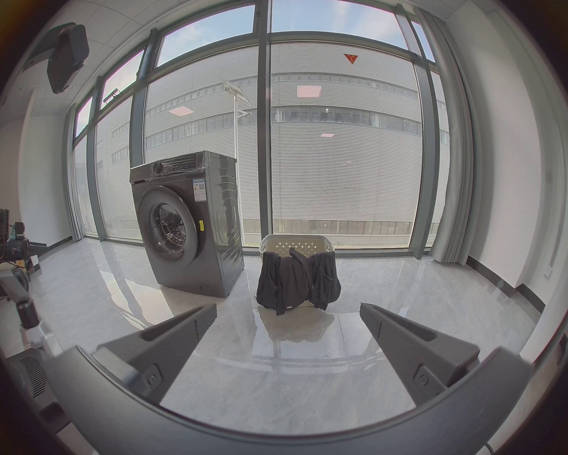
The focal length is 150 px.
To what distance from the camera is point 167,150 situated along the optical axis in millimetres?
1155

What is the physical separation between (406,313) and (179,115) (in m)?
2.267

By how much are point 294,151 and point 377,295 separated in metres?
1.147

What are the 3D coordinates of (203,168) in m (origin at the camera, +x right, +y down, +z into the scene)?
(-0.349, -0.254, 0.598)

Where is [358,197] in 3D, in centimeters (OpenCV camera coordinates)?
(59.3, -24.2, 115.9)

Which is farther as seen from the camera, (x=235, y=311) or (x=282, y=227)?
(x=282, y=227)

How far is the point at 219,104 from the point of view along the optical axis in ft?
3.343

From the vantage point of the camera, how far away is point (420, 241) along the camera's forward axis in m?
1.130

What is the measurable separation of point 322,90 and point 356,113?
1.032 ft

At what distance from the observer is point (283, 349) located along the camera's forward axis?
1.799 feet

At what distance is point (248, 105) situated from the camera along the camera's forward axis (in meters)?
1.011

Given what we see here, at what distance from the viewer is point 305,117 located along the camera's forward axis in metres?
1.002

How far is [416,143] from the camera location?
973 millimetres

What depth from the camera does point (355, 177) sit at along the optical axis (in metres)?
1.114

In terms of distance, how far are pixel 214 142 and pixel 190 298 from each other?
1182 mm

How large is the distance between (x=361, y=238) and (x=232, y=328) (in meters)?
1.177

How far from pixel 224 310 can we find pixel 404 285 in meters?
1.167

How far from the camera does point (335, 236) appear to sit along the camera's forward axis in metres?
1.278

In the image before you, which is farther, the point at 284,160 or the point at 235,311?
the point at 284,160

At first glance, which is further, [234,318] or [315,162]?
[315,162]

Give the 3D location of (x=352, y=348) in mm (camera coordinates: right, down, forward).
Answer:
(292, 518, 519)
